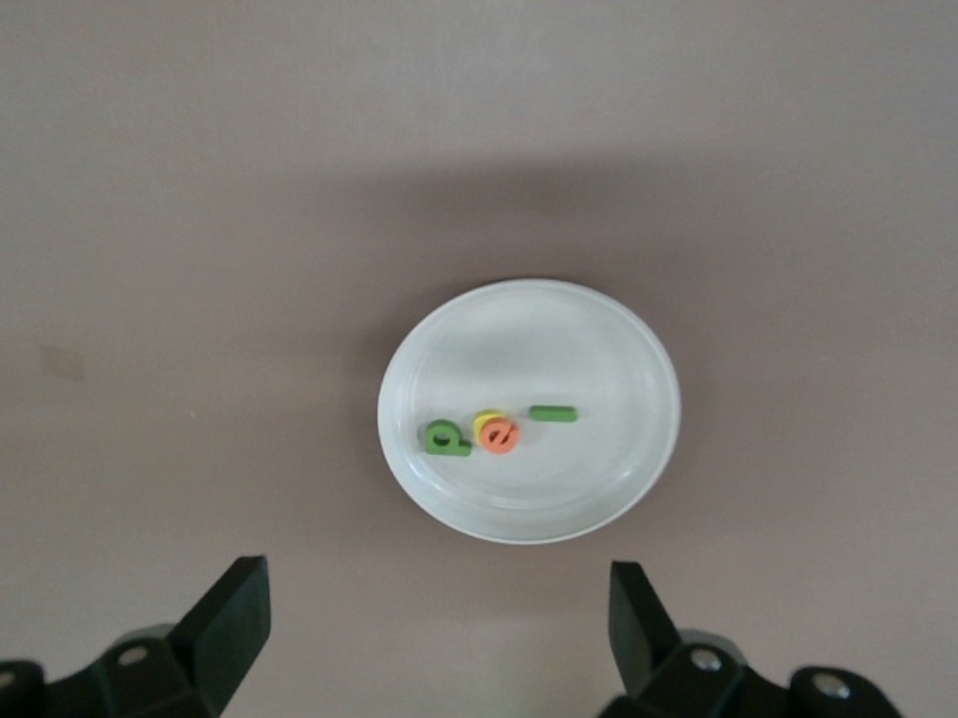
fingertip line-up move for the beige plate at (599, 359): right: 3.6 inches and up: 1.4 inches
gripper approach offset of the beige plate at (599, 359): 8.9 inches
